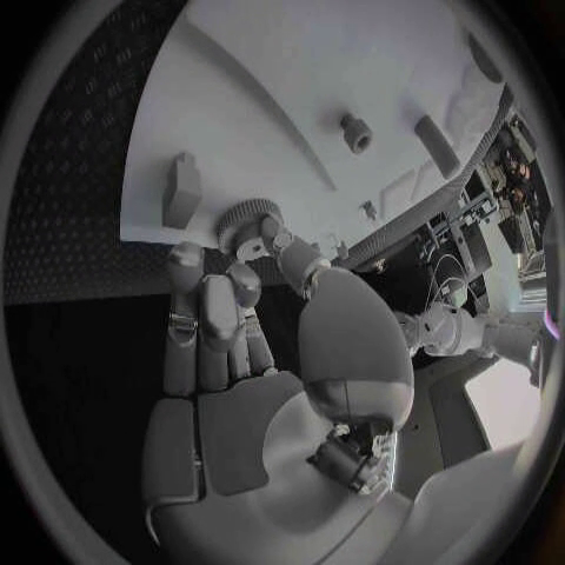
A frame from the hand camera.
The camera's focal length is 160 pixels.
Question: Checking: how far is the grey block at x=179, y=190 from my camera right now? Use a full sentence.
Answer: The picture puts the grey block at x=179, y=190 at a depth of 5.4 cm.

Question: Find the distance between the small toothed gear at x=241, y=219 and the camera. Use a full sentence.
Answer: From the viewpoint of this photo, the small toothed gear at x=241, y=219 is 11.2 cm away.

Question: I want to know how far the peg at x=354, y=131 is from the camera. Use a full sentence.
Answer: The distance from the camera to the peg at x=354, y=131 comes out to 5.8 cm.

